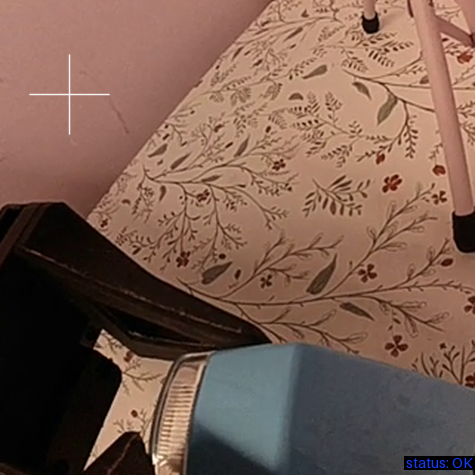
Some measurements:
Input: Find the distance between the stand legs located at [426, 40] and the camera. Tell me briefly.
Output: Approximately 27.2 cm.
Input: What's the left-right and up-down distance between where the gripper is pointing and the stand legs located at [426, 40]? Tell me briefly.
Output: The offset is 6.6 cm to the right and 5.3 cm up.
